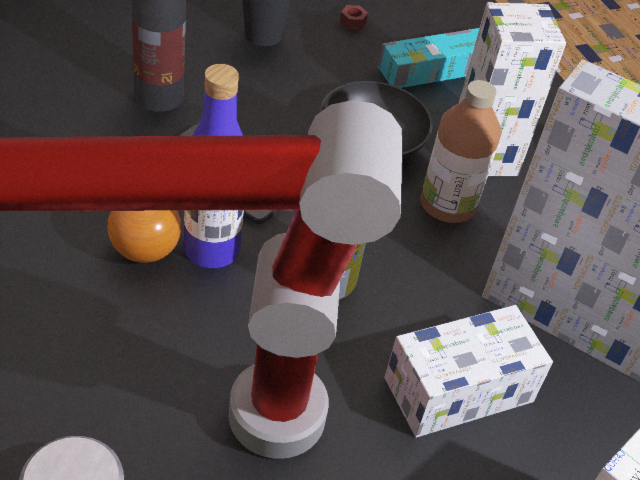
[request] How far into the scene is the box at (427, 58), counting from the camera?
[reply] Its depth is about 127.4cm.
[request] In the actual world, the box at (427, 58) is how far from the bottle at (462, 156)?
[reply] Around 25.4cm.
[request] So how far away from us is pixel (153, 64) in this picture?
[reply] Around 115.4cm.
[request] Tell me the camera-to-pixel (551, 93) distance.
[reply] Close to 132.0cm.
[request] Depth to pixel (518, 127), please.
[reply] Somewhere near 114.2cm.
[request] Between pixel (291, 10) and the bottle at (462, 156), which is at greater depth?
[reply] Pixel (291, 10) is farther.
